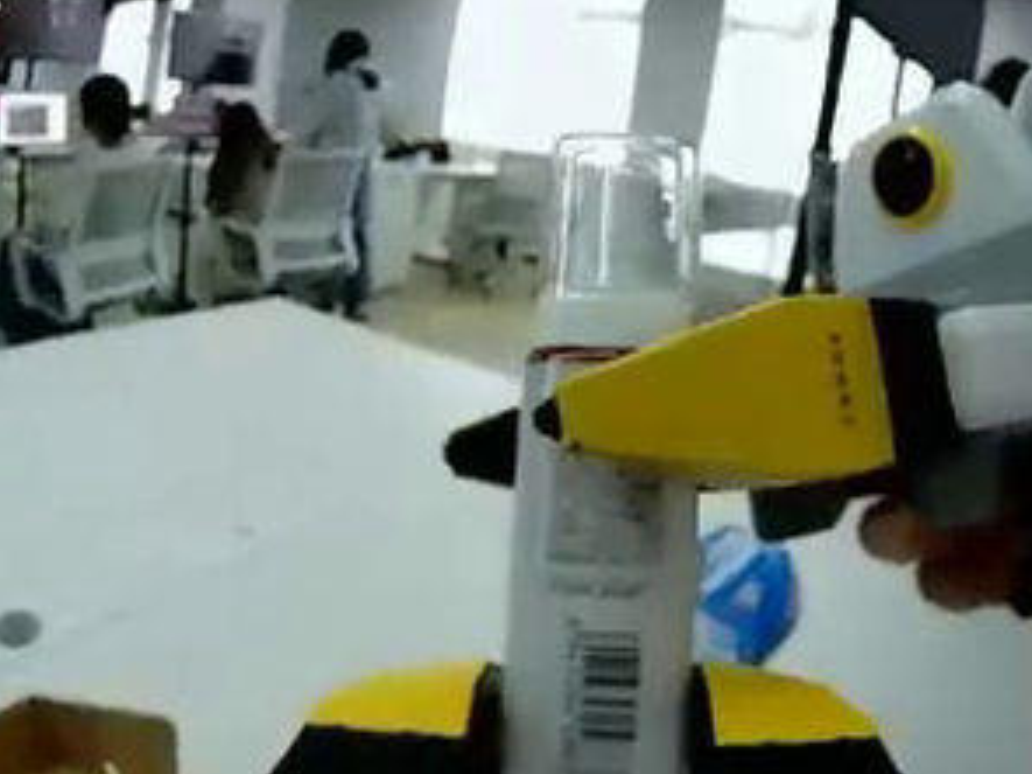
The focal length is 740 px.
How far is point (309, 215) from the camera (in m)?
2.950
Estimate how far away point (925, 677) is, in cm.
46.5
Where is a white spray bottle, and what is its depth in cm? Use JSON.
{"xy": [596, 576], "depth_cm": 10.0}
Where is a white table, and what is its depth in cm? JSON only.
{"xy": [138, 488], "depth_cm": 56.2}
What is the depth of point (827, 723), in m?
0.083
